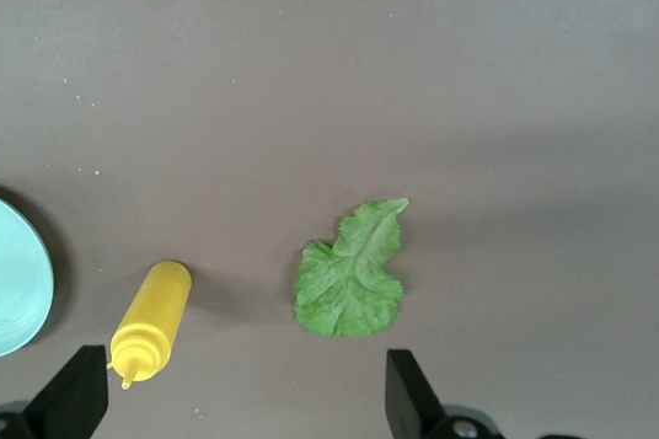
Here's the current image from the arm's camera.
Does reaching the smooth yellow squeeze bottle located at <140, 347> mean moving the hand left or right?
Left, no doubt.

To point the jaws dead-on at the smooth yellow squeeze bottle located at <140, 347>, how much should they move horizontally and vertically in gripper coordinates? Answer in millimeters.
It's 94 millimeters left and 84 millimeters down in the gripper's frame.

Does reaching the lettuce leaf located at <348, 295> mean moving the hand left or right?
Right, no doubt.

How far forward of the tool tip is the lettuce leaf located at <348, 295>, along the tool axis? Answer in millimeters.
About 327 millimeters, forward only.

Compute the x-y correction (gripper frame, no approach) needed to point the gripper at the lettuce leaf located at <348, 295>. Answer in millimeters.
Aligning the claw with the lettuce leaf located at <348, 295> in the gripper frame takes 84 millimeters right and 94 millimeters down.

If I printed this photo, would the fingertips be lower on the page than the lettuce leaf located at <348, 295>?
Yes.

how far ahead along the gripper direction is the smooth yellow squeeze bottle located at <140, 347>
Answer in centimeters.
About 18.7 centimeters.

